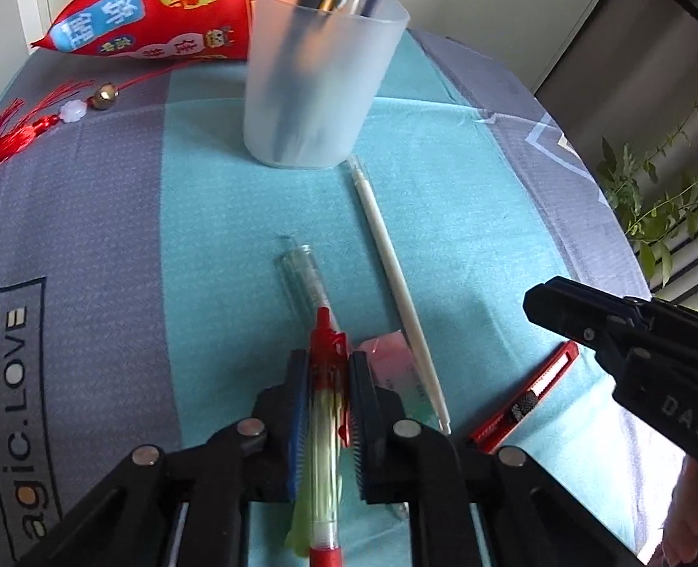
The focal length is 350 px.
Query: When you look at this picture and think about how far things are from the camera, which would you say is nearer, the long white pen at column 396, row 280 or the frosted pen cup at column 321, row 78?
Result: The frosted pen cup.
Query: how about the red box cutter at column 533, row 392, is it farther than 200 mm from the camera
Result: no
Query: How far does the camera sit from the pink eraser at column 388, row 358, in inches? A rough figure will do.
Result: Maybe 5 in.
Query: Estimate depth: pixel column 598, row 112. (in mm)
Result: Maybe 576 mm.
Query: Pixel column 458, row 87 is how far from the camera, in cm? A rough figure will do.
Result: Approximately 28 cm.
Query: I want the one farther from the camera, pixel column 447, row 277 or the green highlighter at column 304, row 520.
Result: Looks like pixel column 447, row 277.
